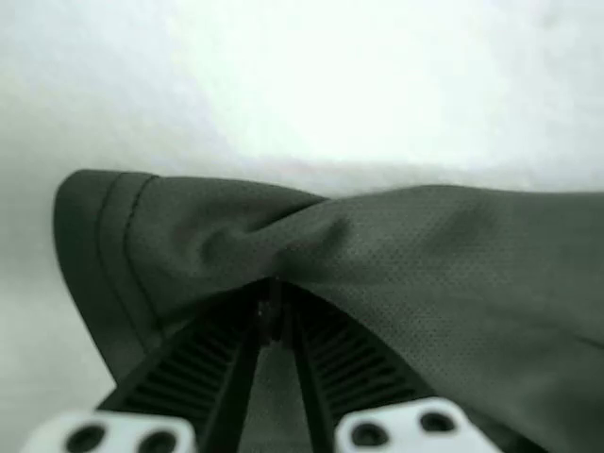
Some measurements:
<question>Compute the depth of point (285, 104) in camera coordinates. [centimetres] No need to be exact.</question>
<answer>12 centimetres.</answer>
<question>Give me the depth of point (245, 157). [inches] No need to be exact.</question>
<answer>5 inches.</answer>
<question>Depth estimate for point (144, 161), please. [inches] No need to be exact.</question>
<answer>Point (144, 161) sits about 5 inches away.</answer>
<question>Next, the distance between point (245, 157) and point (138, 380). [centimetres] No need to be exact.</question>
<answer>Just about 7 centimetres.</answer>
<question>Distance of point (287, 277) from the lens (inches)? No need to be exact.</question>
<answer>Looks like 5 inches.</answer>
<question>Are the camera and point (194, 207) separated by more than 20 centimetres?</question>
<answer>Nope</answer>
